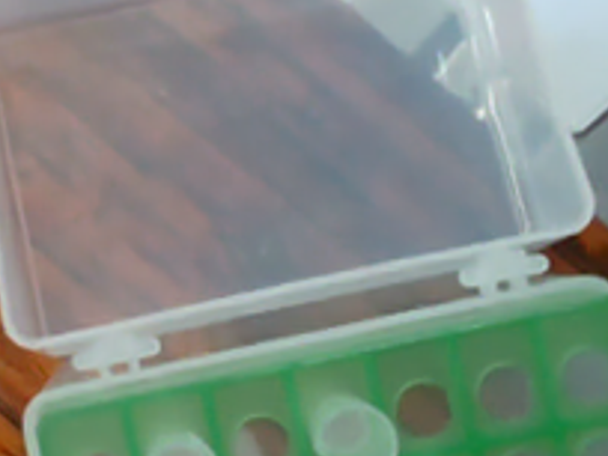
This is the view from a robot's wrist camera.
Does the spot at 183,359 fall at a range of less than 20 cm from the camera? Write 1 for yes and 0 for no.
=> 0
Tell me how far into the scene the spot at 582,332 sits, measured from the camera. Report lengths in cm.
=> About 28.4 cm.
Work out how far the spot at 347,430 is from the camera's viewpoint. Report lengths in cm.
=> The depth is 26.7 cm.
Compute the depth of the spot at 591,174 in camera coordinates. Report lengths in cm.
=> 42.5 cm or so.
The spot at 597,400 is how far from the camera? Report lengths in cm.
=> Close to 28.4 cm.
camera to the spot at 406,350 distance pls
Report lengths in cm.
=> The spot at 406,350 sits about 27.7 cm away.
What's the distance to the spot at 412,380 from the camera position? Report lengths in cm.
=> It's about 27.7 cm away.
